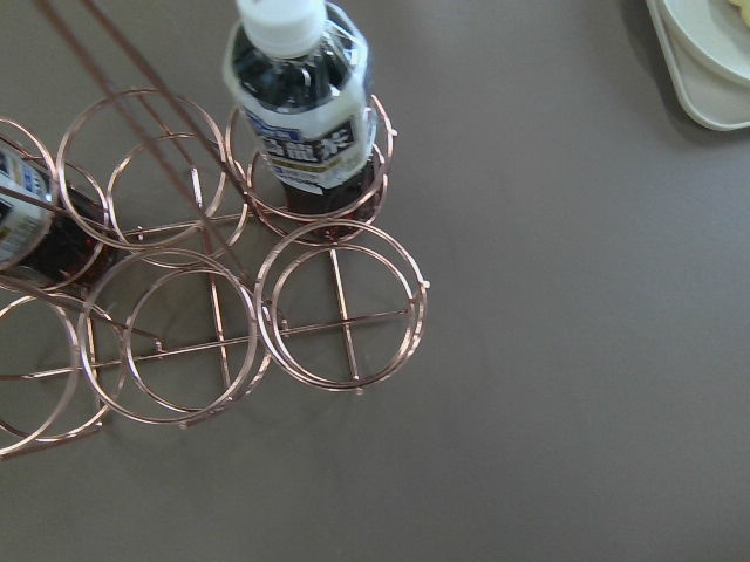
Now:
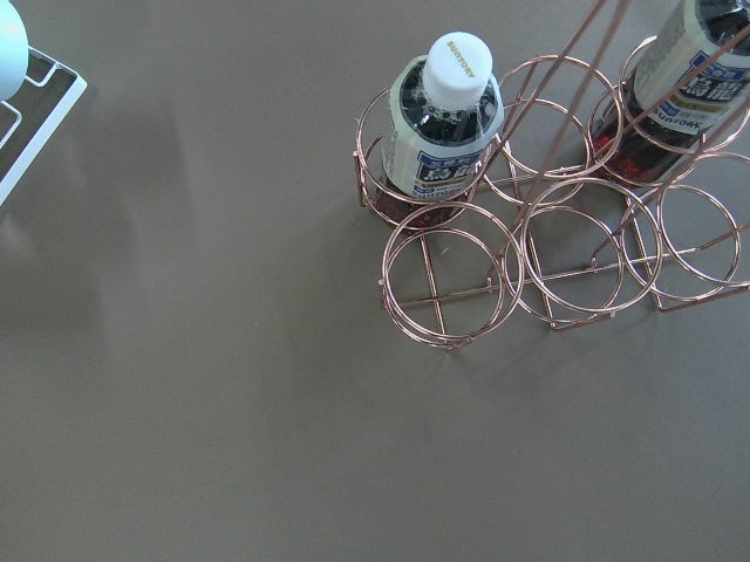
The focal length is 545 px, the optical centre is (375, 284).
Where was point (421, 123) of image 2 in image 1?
out of view
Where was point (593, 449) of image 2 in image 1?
[260, 546]
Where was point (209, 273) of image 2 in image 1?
out of view
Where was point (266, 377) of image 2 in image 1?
out of view
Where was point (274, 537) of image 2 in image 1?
out of view
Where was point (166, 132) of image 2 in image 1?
out of view
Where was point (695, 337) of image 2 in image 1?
[393, 414]
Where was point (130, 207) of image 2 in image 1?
out of view
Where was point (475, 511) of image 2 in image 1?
out of view
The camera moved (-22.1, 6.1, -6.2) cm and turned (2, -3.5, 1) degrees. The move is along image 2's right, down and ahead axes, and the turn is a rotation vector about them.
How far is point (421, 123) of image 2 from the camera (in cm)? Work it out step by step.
Same point in image 1: out of view, so can't triangulate
Depth by eye ≈ 27.8 cm
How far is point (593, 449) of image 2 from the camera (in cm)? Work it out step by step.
Same point in image 1: (260, 546)
Lens distortion: small
With the camera's turn undone = (260, 546) rotated by (-2, 3.5, -1) degrees = (297, 569)
Shift in x = 297 - 593 = -296 px
Pixels from centre = 297 - 375 = -78 px
Depth = (focal length × move right - pixels from centre × move ahead) / shift = (545 × (-22.1) - (-78) × (-6.2)) / (-296) = (-12044.5 - 483.6) / (-296) = -12528.1 / (-296) = 42.3 cm
